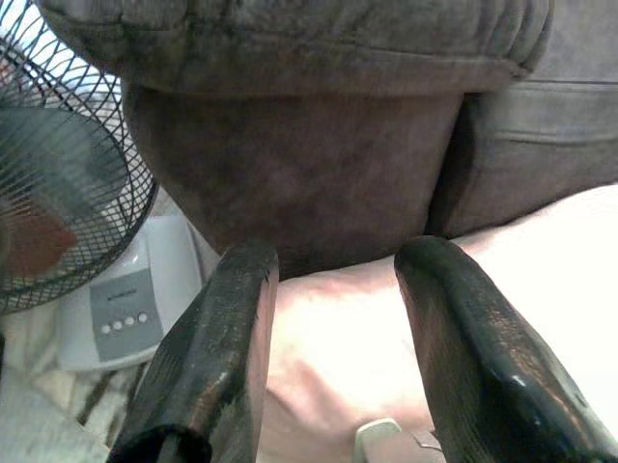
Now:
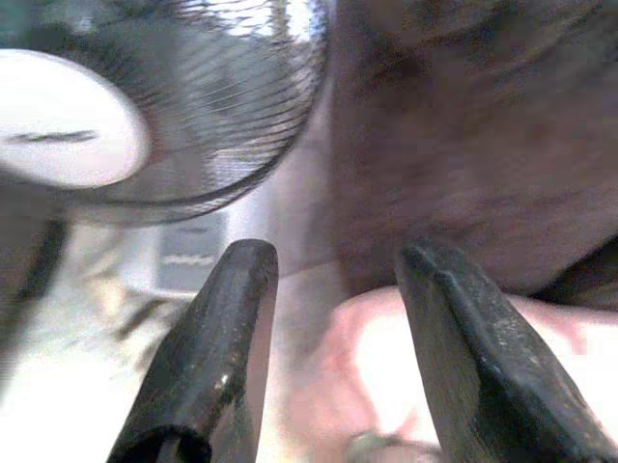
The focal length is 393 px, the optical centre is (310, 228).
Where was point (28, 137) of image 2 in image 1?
out of view
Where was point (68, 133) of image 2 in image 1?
out of view
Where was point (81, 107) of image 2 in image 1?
out of view
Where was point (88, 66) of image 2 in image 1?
out of view
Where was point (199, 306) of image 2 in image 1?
on the gripper
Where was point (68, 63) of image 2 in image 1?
out of view
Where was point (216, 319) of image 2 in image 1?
on the gripper
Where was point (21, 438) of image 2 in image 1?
out of view
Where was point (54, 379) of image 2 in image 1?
out of view
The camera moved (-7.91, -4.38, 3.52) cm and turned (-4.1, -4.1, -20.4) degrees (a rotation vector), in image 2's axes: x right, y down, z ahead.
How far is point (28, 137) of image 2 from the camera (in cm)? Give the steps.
In image 1: out of view, so can't triangulate
Depth by eye ≈ 20.4 cm
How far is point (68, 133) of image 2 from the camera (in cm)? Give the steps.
In image 1: out of view, so can't triangulate
Depth by eye ≈ 20.2 cm
